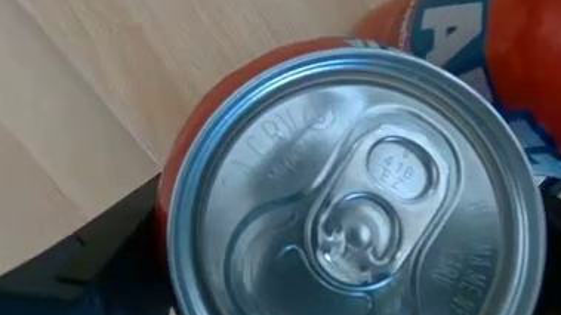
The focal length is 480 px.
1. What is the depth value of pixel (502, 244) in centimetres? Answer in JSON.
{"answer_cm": 7.2}
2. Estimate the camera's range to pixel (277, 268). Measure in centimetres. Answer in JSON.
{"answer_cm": 7.1}
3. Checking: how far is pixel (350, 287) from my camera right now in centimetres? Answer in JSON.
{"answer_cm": 7.1}
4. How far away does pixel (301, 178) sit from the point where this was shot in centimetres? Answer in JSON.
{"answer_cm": 7.1}
